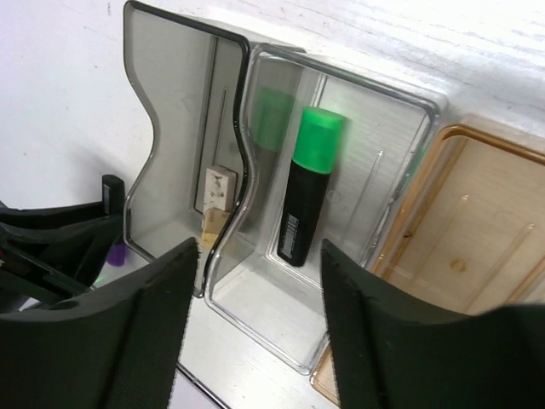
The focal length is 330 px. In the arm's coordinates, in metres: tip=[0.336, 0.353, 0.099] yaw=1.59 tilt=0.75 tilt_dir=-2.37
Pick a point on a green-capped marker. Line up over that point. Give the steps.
Green-capped marker: at (322, 127)
Going straight down, the gripper lands at: (321, 203)
Gap right in the image ≈ 0.000 m
Gap up in the image ≈ 0.046 m
Image right, in the arm's axes = (cos(yaw), sin(yaw)) = (cos(1.59), sin(1.59)) = (-0.019, 1.000)
Image up, in the arm's axes = (-sin(yaw), cos(yaw)) = (-1.000, -0.019)
Move = gap right · image right + gap up · image up = 0.000 · (-0.019, 1.000) + 0.046 · (-1.000, -0.019) = (-0.046, -0.001) m
Goal = tip + move = (0.336, 0.353) + (-0.046, -0.001) = (0.290, 0.352) m
Length of the move = √((-0.046)² + (-0.001)²) = 0.046 m
Lined up already (within 0.02 m)? 0.046 ≥ 0.02, so no
